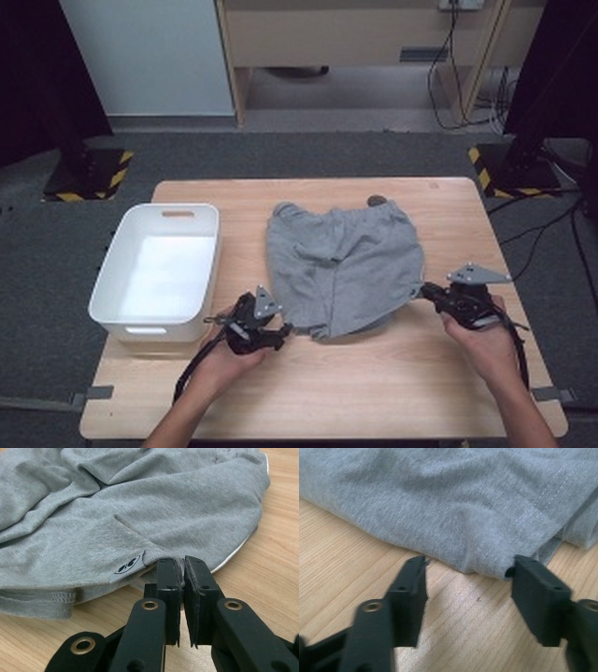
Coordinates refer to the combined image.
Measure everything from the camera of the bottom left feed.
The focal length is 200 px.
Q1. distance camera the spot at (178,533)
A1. 18.0 cm.

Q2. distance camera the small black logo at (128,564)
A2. 13.8 cm.

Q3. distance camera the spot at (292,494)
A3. 23.4 cm.

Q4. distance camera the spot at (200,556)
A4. 17.2 cm.

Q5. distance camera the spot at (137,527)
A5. 19.8 cm.

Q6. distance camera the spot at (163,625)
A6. 6.1 cm.

